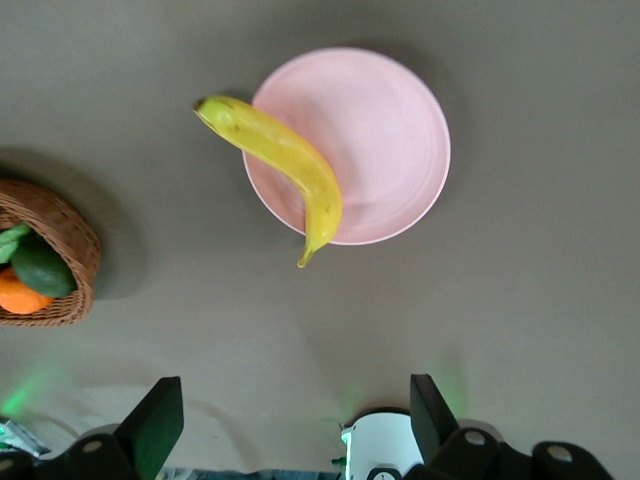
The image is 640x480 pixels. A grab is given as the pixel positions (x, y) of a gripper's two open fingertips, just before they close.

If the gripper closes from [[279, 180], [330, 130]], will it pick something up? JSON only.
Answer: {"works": true}

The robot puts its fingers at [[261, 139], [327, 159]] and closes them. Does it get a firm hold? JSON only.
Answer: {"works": false, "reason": "too_narrow"}

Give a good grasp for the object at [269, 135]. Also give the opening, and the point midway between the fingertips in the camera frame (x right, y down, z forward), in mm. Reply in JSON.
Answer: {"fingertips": [[262, 163], [336, 143]], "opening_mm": 78, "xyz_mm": [-23, -84, 372]}

